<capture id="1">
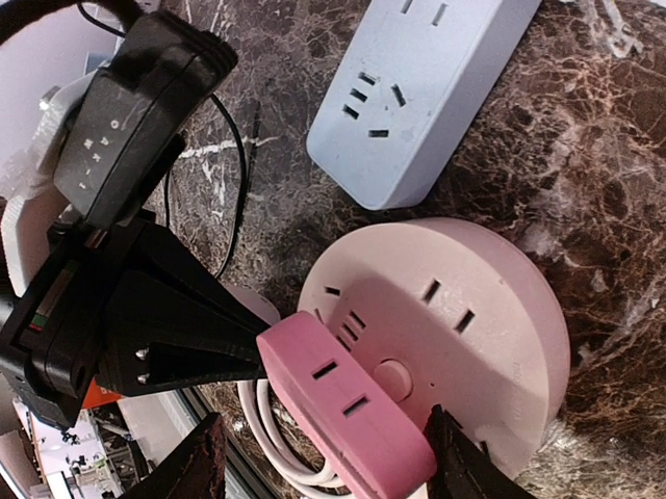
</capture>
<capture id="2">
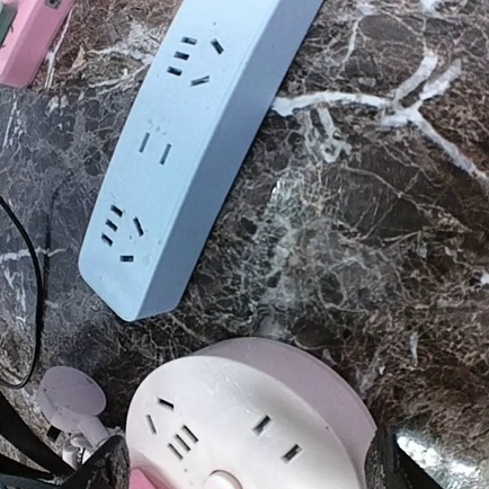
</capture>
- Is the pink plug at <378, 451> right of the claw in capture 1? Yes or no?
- yes
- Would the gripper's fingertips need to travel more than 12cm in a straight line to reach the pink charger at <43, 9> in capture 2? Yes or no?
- yes
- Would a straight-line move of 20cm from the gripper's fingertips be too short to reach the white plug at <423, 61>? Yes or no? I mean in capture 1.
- no
